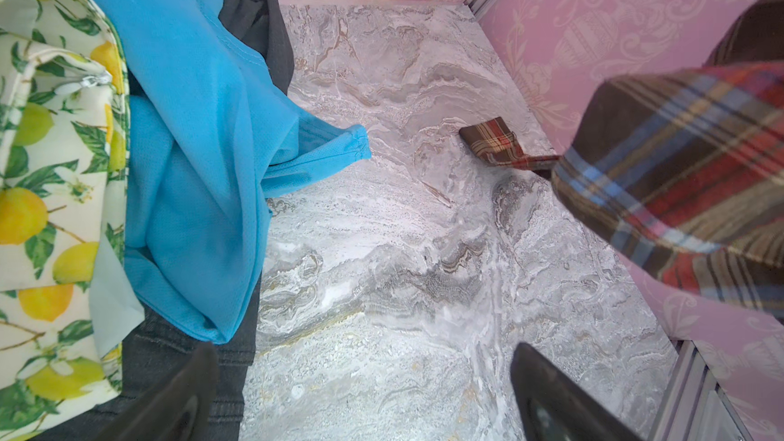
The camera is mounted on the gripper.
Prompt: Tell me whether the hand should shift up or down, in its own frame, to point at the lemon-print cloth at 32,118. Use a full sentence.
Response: For pointing at the lemon-print cloth at 32,118, the required vertical shift in gripper coordinates is up.

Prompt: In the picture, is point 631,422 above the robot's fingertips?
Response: No.

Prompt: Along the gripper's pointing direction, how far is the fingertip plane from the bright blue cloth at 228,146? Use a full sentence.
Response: Along the gripper's pointing direction, the bright blue cloth at 228,146 lies ahead of the fingertips by 101 mm.

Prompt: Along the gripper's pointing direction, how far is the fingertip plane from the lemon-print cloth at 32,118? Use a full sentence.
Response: Along the gripper's pointing direction, the lemon-print cloth at 32,118 lies ahead of the fingertips by 80 mm.

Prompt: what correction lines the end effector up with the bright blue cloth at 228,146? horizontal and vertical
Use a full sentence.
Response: Lining up the fingers on the bright blue cloth at 228,146 means moving them 74 mm to the left and 31 mm up.

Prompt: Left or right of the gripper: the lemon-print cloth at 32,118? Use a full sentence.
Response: To line up with the lemon-print cloth at 32,118, the gripper must shift left.

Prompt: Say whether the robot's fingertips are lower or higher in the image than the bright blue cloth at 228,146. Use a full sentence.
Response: In the image, the robot's fingertips appear lower than the bright blue cloth at 228,146.

